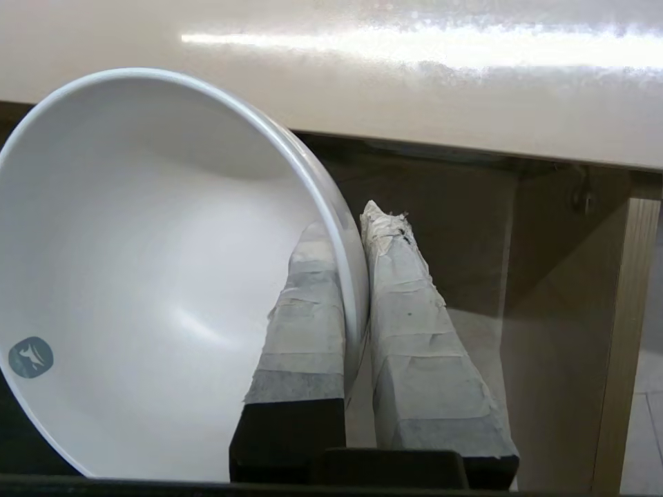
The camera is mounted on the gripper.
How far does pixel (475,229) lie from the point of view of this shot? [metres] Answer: 1.097m.
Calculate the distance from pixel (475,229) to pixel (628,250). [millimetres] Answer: 856mm.
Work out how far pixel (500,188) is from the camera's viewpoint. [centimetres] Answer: 107.0cm.
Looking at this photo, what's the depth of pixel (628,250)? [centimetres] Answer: 26.1cm.
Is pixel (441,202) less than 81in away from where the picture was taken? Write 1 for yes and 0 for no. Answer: 1
